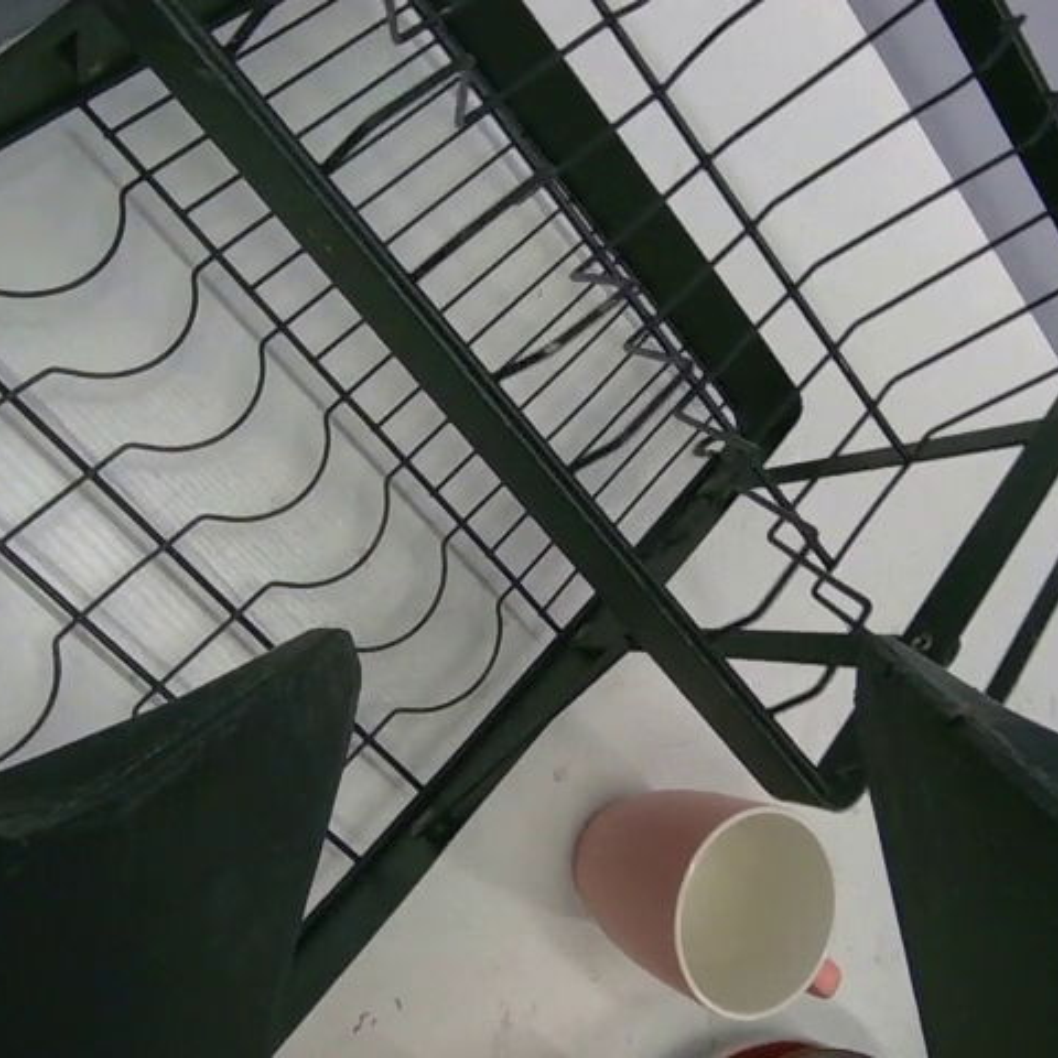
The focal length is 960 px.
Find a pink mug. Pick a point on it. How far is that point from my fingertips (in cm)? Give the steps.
Where the fingertips would meet: pixel (603, 649), depth ≈ 14.9 cm
Pink mug: pixel (728, 924), depth ≈ 42.8 cm
Ahead = object depth - fingertip depth = 42.8 - 14.9 = 27.9 cm
Right of the fingertips ≈ 4.7 cm
Down from the fingertips ≈ 15.6 cm
Total distance = √(ahead² + right² + down²) = √(27.9² + 4.7² + 15.6²) = 32.3 cm
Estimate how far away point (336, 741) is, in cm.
14.0
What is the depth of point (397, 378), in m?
0.42
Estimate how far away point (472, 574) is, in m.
0.43
